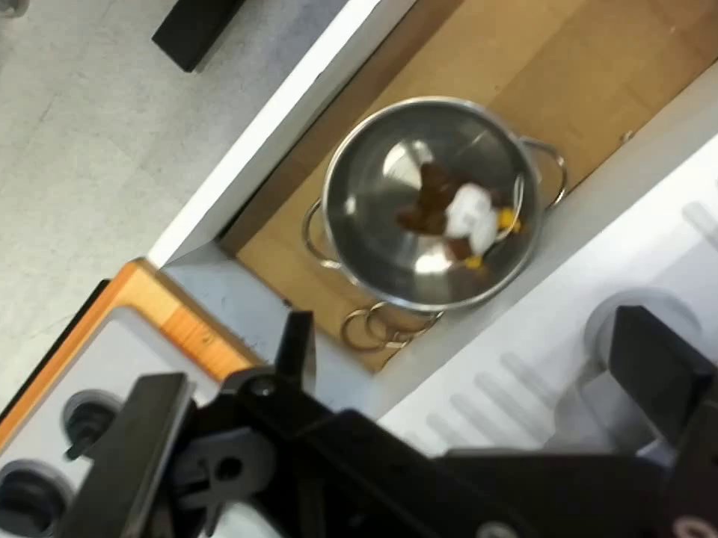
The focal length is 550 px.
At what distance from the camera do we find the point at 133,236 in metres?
0.97

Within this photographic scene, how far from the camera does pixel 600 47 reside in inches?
12.43

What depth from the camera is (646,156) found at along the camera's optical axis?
0.926ft

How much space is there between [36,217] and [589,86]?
97.7 cm

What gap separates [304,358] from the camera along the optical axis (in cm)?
13.0

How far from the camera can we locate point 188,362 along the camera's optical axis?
31.3 cm

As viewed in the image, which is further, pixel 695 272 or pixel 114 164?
pixel 114 164

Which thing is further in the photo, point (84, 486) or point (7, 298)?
point (7, 298)

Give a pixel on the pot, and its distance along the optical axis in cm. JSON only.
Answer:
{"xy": [376, 250], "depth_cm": 33.4}

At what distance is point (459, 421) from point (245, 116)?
27.52 inches

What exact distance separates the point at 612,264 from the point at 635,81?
0.436 ft

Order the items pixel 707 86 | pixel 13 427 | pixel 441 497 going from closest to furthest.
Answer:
pixel 441 497
pixel 707 86
pixel 13 427

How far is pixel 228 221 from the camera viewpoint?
0.37 metres

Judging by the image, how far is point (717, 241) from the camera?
242mm

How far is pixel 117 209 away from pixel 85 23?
297 mm

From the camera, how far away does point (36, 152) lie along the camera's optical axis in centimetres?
96.0

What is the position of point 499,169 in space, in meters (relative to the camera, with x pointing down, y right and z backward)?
(-0.057, 0.081, -0.315)

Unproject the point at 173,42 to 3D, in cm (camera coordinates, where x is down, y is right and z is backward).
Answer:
(-34.5, -28.2, -84.6)
